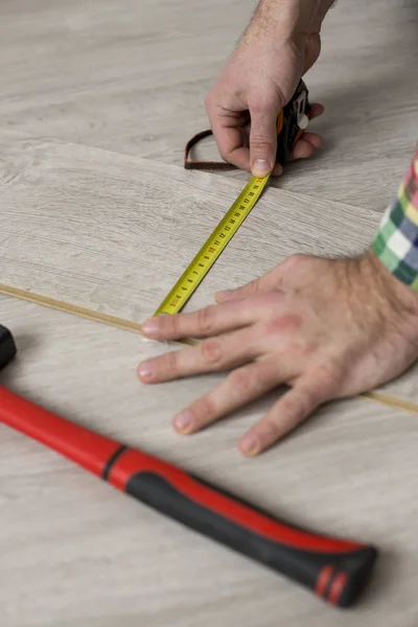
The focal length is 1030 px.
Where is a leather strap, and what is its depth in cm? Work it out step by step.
Position in the image: (203, 163)
Edge pixels: (187, 143), (230, 169)
Size in pixels = sqrt((230 - 187)**2 + (169 - 143)**2) = 50 px
True size ~ 3.8 cm
Depth = focal length * true size / size in pixels = 1030 * 3.8 / 50 = 78.3 cm
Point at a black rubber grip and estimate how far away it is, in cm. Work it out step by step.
Position in the image: (265, 551)
Edge pixels: (128, 482), (364, 586)
Size in pixels = sqrt((364 - 128)**2 + (586 - 482)**2) = 258 px
True size ~ 13.6 cm
Depth = focal length * true size / size in pixels = 1030 * 13.6 / 258 = 54.3 cm
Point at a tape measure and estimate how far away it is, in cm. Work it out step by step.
Position in the image: (241, 204)
Edge pixels: (160, 315), (306, 89)
Size in pixels = sqrt((306 - 160)**2 + (315 - 89)**2) = 269 px
True size ~ 19.2 cm
Depth = focal length * true size / size in pixels = 1030 * 19.2 / 269 = 73.5 cm
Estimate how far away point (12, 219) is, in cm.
73.9
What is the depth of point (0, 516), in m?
0.584
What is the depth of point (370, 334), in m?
0.625
